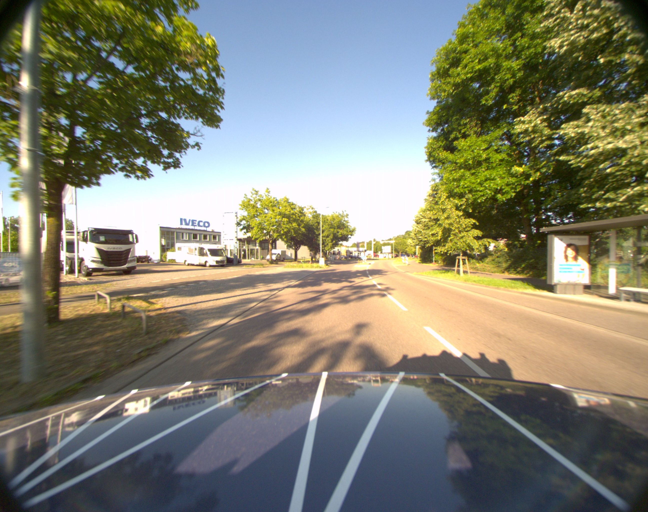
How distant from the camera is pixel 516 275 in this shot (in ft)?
51.4

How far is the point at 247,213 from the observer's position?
112ft

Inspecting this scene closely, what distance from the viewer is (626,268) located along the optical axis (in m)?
10.9

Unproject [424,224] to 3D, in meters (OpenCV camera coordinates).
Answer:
(13.33, -4.63, 30.57)

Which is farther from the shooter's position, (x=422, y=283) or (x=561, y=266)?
(x=422, y=283)

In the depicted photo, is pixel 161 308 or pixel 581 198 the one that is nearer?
pixel 161 308

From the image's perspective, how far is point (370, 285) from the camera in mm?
12433

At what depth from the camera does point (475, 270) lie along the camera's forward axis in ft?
67.2

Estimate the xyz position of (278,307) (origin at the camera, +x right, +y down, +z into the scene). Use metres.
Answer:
(-1.56, 1.62, 7.59)

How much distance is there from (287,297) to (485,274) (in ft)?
54.1

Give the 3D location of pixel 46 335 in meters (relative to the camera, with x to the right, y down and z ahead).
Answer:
(-5.39, 1.49, 4.40)

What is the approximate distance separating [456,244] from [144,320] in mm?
16161

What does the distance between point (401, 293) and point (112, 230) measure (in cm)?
1917

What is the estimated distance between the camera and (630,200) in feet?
21.9

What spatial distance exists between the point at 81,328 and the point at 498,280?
18563 millimetres

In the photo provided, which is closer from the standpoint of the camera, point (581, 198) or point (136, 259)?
point (581, 198)

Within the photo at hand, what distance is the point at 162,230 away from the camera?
36796 mm

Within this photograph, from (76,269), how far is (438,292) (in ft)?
79.5

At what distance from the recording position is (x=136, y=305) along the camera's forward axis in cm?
746

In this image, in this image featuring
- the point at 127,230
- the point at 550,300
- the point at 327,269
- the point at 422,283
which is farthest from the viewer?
the point at 327,269

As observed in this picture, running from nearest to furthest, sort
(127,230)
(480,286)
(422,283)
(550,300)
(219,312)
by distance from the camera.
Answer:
(219,312), (550,300), (480,286), (422,283), (127,230)

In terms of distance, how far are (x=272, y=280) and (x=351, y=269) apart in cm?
1318

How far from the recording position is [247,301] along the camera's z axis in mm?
8512
